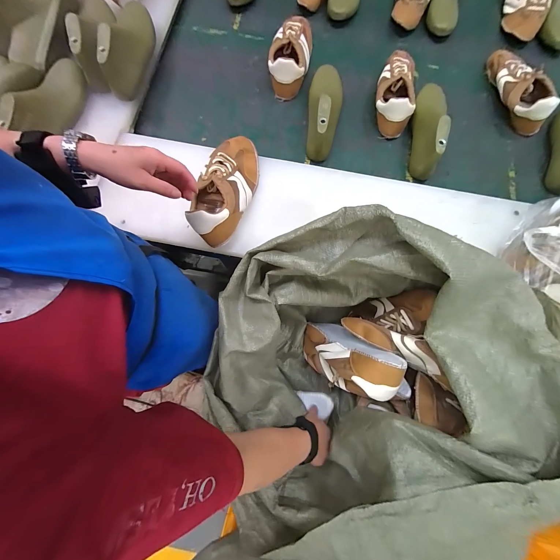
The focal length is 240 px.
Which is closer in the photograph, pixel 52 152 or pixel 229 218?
pixel 52 152

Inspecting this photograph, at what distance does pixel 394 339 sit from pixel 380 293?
9.7cm

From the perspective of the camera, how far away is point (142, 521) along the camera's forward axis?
16.5cm

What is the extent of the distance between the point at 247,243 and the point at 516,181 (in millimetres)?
711

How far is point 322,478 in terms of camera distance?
0.47m

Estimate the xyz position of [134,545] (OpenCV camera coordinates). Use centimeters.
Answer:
(-9.8, 17.8, 16.2)

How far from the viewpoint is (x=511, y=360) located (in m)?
0.35

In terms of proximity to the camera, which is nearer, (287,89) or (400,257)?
(400,257)

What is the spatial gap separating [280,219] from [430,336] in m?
0.38

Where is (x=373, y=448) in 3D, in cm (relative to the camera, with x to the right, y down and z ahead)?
(14.7, 26.6, 37.9)

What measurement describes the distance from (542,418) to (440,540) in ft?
0.70

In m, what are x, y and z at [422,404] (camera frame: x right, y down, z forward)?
(0.278, 0.244, 0.468)

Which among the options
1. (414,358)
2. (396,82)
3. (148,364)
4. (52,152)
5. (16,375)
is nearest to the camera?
(16,375)

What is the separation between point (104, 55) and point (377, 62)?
2.162 ft

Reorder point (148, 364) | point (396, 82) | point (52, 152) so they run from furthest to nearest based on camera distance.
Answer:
point (396, 82) > point (148, 364) > point (52, 152)

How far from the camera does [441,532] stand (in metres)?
0.29

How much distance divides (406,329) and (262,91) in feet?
2.31

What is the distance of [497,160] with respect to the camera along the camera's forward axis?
633 millimetres

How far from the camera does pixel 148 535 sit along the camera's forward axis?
0.17m

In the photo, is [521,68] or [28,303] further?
[521,68]

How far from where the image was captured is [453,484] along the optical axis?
303mm

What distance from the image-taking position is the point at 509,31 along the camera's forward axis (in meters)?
0.70

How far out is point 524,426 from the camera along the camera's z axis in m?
0.32
